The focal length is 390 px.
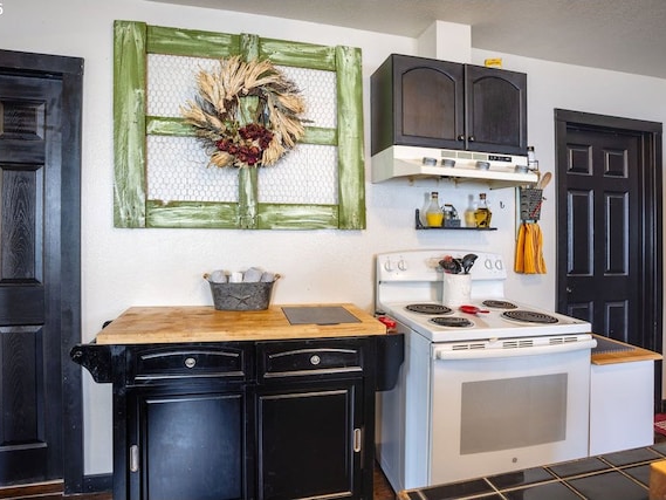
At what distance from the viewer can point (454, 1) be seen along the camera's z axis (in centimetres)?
202

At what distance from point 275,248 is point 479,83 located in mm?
1410

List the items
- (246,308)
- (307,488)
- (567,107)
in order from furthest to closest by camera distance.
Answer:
(567,107)
(246,308)
(307,488)

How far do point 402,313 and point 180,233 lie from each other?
121cm

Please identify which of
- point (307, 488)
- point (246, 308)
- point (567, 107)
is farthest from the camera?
point (567, 107)

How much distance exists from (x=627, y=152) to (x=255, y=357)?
299 centimetres

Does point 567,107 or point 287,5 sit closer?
point 287,5

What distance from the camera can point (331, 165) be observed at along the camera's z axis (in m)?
2.22

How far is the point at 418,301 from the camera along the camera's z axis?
230cm

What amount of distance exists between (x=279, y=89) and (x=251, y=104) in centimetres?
17

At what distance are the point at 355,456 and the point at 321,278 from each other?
92cm

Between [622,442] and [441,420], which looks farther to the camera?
[622,442]

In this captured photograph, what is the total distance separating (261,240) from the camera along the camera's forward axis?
2152mm

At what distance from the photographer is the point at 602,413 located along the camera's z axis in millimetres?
1925

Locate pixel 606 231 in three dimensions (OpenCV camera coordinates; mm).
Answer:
(1948, -133, 2861)

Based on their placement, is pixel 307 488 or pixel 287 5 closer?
pixel 307 488

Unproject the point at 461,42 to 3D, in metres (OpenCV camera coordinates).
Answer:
(0.72, -1.16, 2.23)

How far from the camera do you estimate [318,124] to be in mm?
2202

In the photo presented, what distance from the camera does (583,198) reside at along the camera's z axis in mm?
2793

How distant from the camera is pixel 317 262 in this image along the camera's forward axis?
224 centimetres

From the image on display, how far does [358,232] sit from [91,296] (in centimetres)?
145

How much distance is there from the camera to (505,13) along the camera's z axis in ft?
6.96

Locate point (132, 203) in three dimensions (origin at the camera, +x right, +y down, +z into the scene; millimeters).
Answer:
(-1005, -235, 1950)
